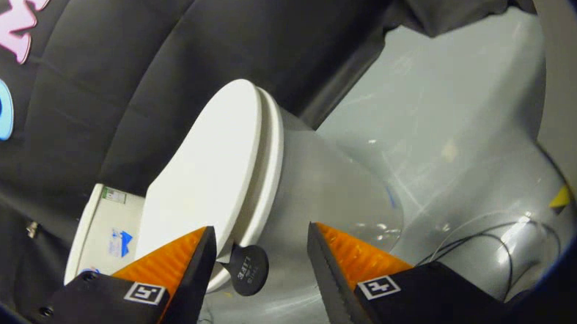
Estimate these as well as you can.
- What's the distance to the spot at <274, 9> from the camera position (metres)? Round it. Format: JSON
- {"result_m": 0.56}
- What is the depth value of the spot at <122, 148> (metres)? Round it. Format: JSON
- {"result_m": 0.67}
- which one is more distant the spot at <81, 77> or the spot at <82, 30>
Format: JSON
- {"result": "spot at <81, 77>"}
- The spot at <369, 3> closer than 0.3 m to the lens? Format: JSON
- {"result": false}
